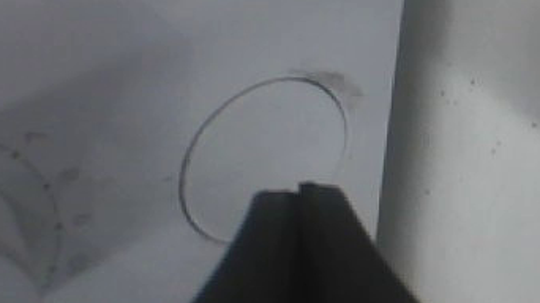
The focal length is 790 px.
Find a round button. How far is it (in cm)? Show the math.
Pixel: (262, 160)
Edges: (179, 198), (345, 103)
Apparent size = √((345 − 179)² + (198 − 103)²) = 191 px
Real size ≈ 3.5 cm
Depth = focal length × real size ÷ apparent size = 790 × 3.5 ÷ 191 = 14.5 cm
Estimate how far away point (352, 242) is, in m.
0.10
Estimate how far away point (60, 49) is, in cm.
11.7
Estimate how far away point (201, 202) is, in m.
0.14
